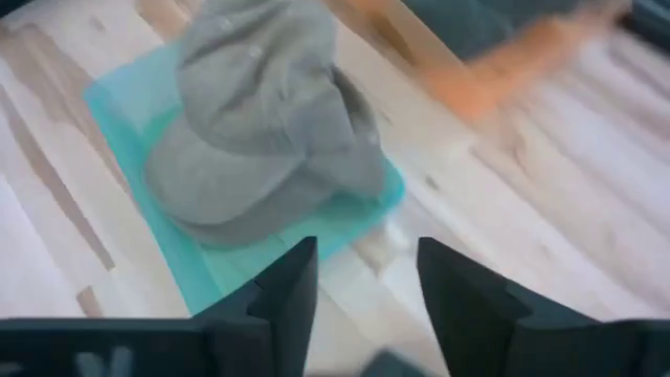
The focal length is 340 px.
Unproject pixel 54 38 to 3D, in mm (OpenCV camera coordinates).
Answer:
(-349, -189, 419)

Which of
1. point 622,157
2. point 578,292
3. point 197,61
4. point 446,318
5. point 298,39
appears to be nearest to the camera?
point 446,318

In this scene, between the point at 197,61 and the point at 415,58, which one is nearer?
the point at 197,61

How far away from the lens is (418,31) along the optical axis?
1.169ft

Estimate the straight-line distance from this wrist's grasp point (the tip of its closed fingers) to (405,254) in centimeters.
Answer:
21.6

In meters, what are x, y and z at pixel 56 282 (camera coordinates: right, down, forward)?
(-0.264, 0.087, 0.318)

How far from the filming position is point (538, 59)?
1.248 ft

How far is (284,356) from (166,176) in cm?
26.3

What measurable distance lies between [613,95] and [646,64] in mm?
59

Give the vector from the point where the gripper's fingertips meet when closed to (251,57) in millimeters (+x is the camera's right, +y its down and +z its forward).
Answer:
(-70, -113, 132)

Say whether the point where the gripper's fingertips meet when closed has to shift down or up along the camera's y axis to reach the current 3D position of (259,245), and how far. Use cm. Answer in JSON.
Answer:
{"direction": "down", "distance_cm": 3.3}

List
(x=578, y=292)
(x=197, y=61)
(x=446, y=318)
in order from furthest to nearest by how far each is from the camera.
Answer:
(x=578, y=292) > (x=197, y=61) > (x=446, y=318)

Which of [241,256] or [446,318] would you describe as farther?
[241,256]

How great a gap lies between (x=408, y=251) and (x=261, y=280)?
25.9 centimetres

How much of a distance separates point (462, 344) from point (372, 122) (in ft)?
0.690

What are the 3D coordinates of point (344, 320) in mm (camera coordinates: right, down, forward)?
(8, 114, 297)

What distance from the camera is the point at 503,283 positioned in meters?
0.073

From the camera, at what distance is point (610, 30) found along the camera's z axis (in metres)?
0.390

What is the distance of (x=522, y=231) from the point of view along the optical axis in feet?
1.044

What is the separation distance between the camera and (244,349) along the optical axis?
4.4 centimetres

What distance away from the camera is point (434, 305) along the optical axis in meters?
0.091

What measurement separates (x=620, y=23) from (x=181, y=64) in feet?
1.566

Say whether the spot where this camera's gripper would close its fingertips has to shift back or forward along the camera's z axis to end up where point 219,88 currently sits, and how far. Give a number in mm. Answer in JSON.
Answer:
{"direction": "forward", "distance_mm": 137}

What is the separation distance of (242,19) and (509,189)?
28.6 centimetres

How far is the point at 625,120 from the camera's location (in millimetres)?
353

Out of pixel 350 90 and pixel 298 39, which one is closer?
pixel 298 39

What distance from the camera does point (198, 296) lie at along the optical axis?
0.305 metres
